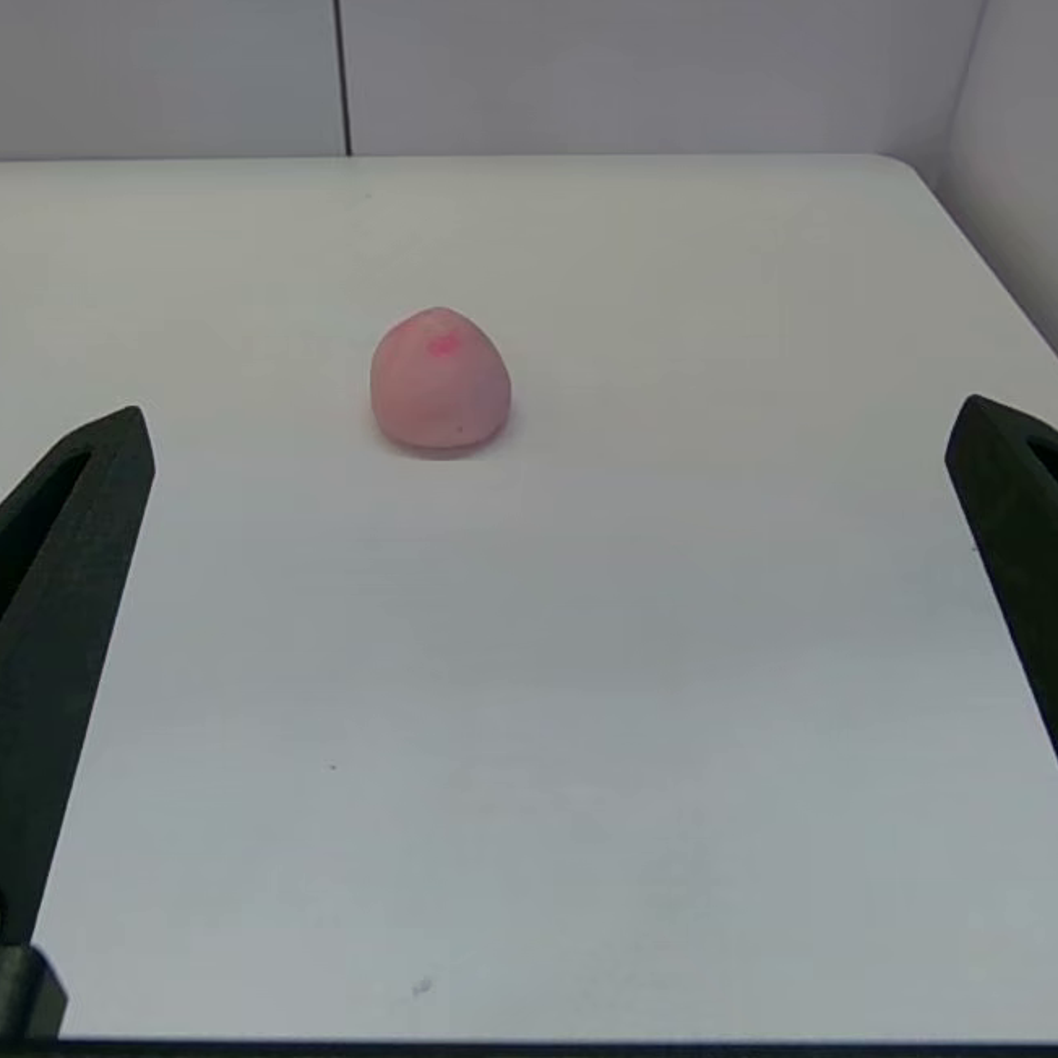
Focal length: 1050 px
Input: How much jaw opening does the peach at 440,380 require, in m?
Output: 0.056 metres.
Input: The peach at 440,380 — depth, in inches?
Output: 15.9 inches.
